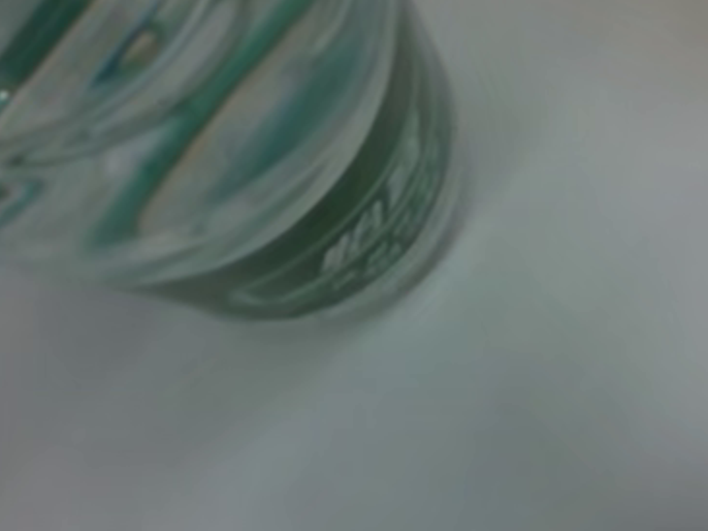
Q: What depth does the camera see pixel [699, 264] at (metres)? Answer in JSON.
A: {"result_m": 0.198}
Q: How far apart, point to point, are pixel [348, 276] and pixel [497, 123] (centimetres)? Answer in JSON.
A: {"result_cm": 5.8}
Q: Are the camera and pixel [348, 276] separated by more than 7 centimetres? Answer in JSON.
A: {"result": true}
